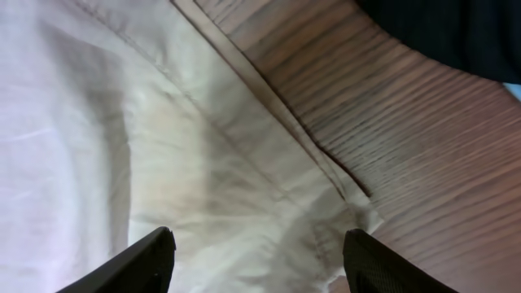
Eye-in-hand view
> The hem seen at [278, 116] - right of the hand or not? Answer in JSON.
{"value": true}
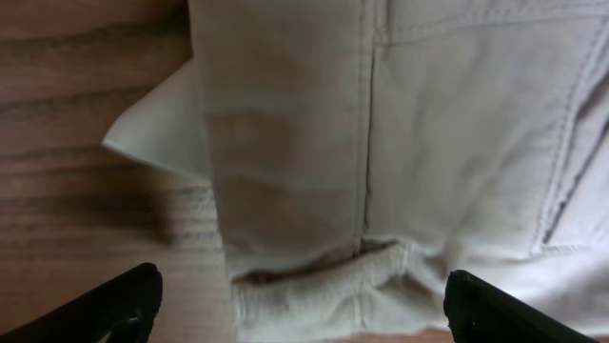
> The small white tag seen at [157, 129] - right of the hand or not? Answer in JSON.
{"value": false}
